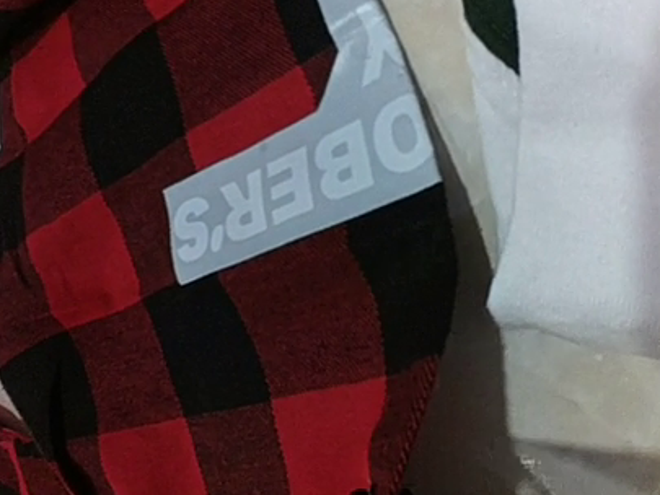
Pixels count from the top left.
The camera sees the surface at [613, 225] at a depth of 2.9 inches.
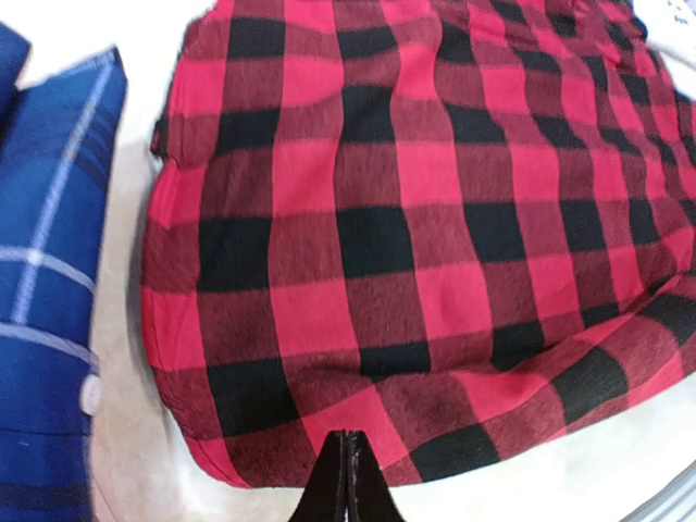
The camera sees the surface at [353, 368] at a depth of 7.4 inches.
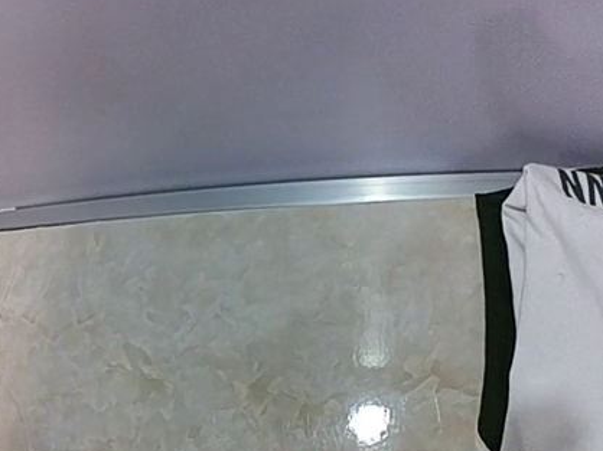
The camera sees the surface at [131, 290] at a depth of 13.9 inches.
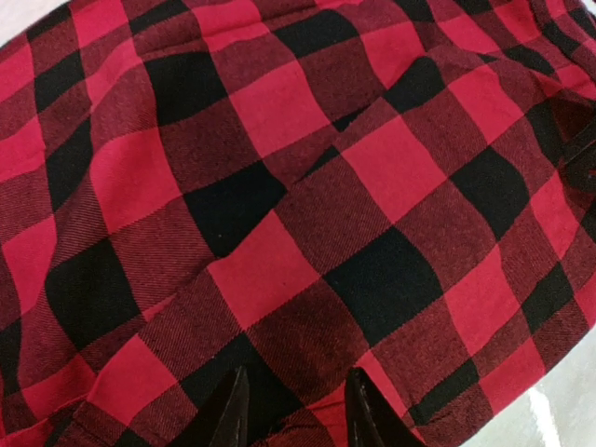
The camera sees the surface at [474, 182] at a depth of 5.3 inches.
